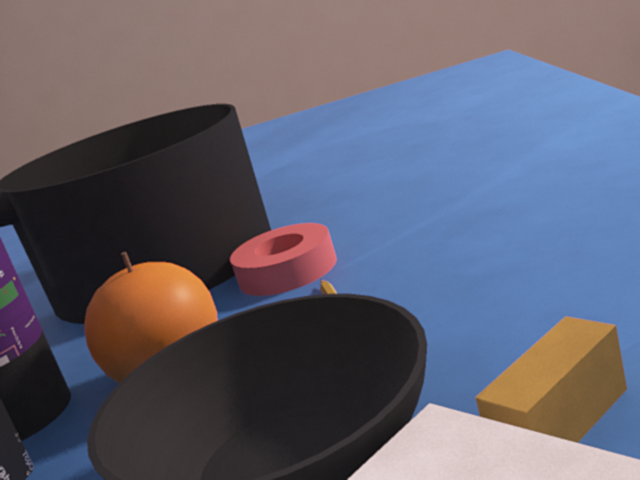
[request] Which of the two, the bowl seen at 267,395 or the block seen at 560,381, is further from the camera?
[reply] the bowl
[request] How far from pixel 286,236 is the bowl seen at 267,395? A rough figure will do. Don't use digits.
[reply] eighteen centimetres
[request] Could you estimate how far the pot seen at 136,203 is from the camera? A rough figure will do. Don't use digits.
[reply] forty-eight centimetres
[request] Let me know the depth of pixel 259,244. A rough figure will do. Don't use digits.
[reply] fifty centimetres
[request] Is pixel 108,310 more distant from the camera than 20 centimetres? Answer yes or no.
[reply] yes
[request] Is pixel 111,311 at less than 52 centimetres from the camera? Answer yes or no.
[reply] yes
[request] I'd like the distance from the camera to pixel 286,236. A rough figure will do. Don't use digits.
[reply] fifty-one centimetres
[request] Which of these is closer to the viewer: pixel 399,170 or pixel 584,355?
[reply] pixel 584,355
